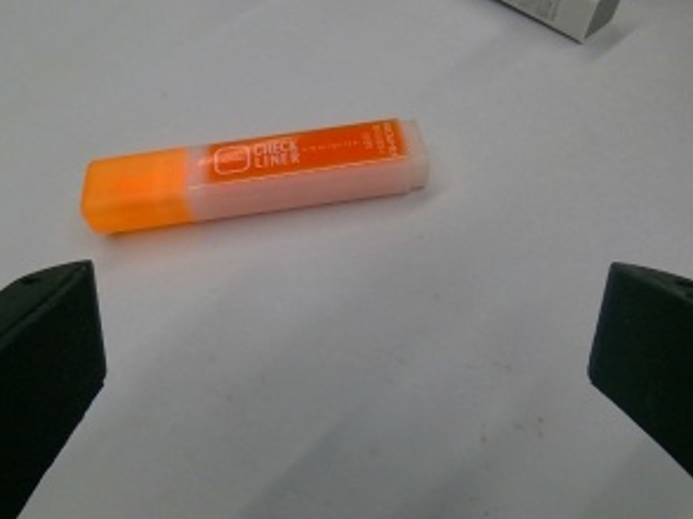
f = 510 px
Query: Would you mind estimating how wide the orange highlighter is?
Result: 2.4 cm
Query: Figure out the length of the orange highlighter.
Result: 11.5 cm
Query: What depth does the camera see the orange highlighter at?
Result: 17.0 cm
